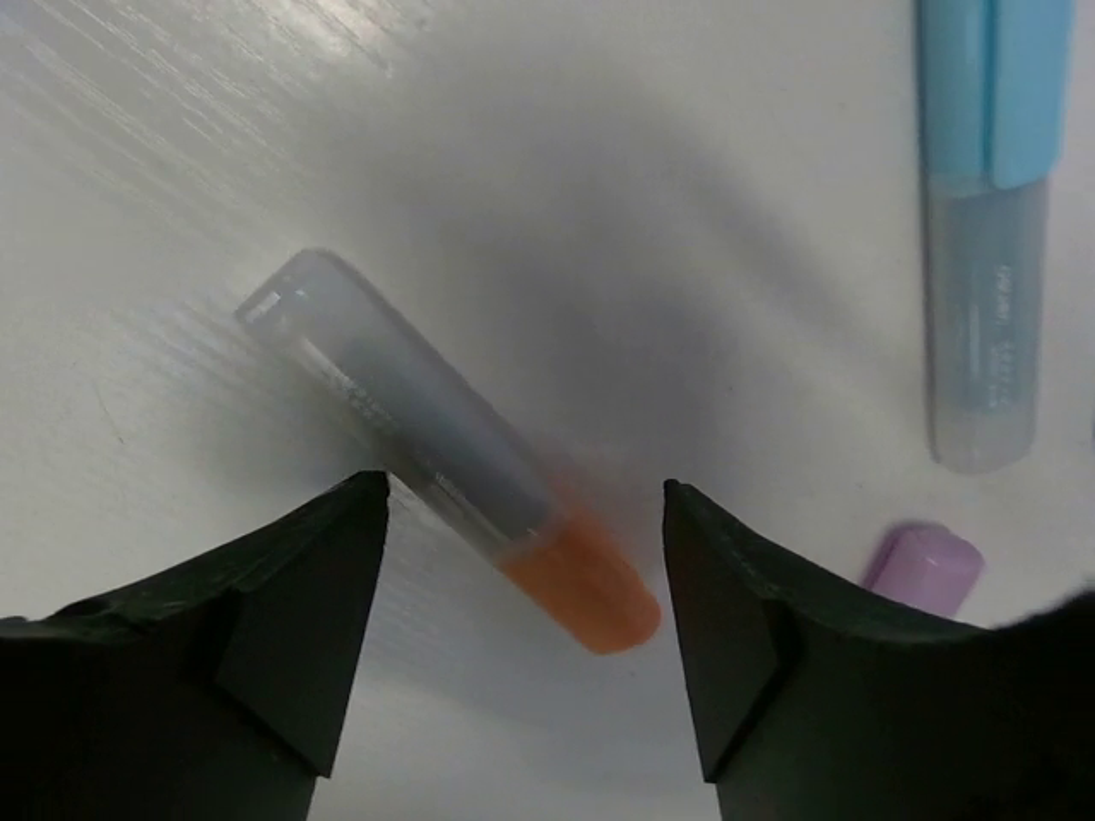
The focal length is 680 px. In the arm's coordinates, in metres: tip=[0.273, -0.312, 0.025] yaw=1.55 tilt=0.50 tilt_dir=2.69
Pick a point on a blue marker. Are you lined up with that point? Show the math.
Blue marker: at (994, 55)
Going straight down, the gripper lands at: (519, 488)
Offset right in the image: about 0.090 m
Offset up in the image: about 0.087 m
Image right, in the arm's axes = (cos(yaw), sin(yaw)) = (cos(1.55), sin(1.55)) = (0.021, 1.000)
Image up, in the arm's axes = (-sin(yaw), cos(yaw)) = (-1.000, 0.021)
Move = offset right * image right + offset up * image up = 0.090 * (0.021, 1.000) + 0.087 * (-1.000, 0.021) = (-0.085, 0.092) m
Goal = tip + move = (0.273, -0.312) + (-0.085, 0.092) = (0.188, -0.220) m
Distance to move = sqrt((-0.085)^2 + 0.092^2) = 0.125 m
Lined up (within 0.02 m)? 0.125 >= 0.02, so no
